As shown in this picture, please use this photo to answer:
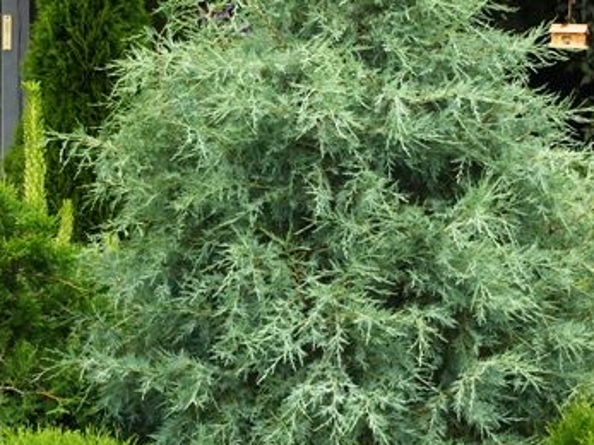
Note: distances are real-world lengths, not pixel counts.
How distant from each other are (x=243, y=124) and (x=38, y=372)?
3.28 ft

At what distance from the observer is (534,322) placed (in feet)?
11.2

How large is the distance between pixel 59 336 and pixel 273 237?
92 cm

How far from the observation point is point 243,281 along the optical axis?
3.19 meters

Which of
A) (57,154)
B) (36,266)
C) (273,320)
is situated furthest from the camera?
(57,154)

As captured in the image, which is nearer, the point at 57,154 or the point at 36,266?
the point at 36,266

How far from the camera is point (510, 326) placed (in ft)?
11.0

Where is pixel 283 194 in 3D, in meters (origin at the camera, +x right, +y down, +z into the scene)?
(-0.04, -0.08, 3.31)

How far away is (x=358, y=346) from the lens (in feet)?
10.5

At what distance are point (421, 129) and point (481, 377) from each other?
68 centimetres

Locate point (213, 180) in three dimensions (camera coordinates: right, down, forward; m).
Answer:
(-0.22, -0.11, 3.30)

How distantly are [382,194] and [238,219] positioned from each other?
398 mm

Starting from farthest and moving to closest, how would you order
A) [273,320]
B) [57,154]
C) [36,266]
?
1. [57,154]
2. [36,266]
3. [273,320]

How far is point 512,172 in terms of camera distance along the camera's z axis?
11.1 ft

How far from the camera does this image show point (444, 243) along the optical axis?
3202mm

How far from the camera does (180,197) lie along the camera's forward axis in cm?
337

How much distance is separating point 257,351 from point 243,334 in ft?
0.31

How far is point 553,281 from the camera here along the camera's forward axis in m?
3.43

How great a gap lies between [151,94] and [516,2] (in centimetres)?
674

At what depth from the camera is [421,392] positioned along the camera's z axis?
3.31 meters

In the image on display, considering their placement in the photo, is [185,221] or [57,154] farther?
[57,154]

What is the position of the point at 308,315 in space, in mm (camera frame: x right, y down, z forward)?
(31, 242, 3175)

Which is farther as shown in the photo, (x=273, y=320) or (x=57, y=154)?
(x=57, y=154)
